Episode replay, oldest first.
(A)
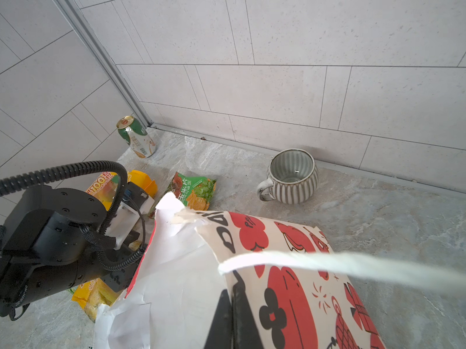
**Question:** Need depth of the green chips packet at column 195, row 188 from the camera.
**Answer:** 460 millimetres

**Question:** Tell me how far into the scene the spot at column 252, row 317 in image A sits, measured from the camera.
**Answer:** 70 millimetres

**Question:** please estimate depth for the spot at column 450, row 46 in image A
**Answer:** 256 millimetres

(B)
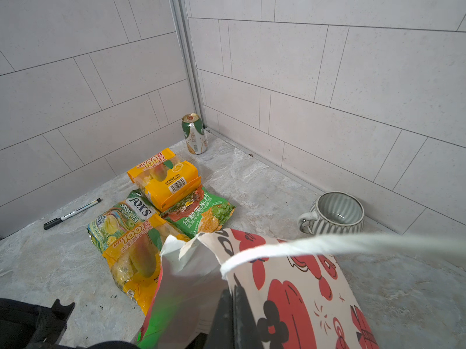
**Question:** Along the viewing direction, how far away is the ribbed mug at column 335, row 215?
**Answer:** 439 millimetres

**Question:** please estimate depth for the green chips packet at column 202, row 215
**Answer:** 458 millimetres

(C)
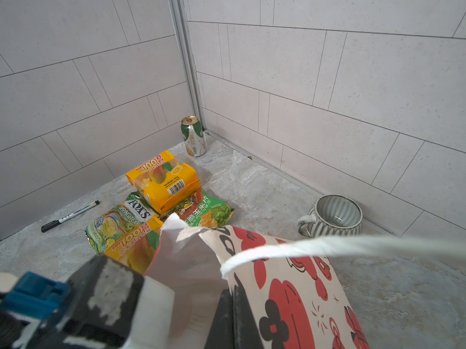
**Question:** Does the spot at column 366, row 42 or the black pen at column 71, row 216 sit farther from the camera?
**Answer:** the black pen at column 71, row 216

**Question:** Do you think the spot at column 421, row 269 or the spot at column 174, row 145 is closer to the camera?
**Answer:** the spot at column 421, row 269

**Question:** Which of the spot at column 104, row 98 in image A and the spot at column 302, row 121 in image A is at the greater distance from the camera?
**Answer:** the spot at column 104, row 98 in image A

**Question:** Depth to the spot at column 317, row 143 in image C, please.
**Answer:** 492 millimetres

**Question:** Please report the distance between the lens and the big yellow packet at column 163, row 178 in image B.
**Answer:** 499 millimetres

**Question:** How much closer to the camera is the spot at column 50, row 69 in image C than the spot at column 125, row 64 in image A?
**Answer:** 113 millimetres

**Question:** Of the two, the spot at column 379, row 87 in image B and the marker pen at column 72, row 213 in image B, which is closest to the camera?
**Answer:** the spot at column 379, row 87 in image B

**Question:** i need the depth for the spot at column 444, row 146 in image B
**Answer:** 323 millimetres

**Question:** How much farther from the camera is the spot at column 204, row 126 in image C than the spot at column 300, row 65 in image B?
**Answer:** 404 millimetres

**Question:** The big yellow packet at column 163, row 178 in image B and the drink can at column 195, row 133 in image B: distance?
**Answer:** 190 millimetres

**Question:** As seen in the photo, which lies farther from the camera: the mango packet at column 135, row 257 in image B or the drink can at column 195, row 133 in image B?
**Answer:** the drink can

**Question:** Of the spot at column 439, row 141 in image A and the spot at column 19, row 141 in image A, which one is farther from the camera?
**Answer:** the spot at column 19, row 141 in image A

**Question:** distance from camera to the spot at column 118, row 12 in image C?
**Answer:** 548 millimetres

